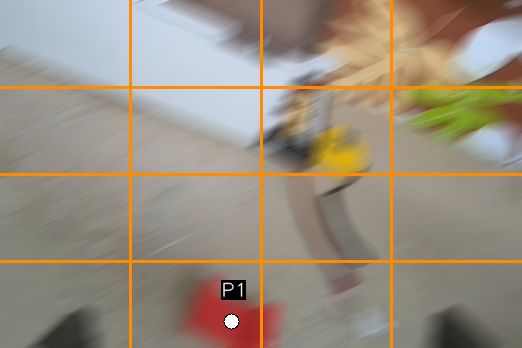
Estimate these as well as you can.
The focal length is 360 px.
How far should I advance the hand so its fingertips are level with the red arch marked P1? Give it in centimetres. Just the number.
12.8

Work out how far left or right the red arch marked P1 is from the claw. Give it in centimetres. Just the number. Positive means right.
-2.1

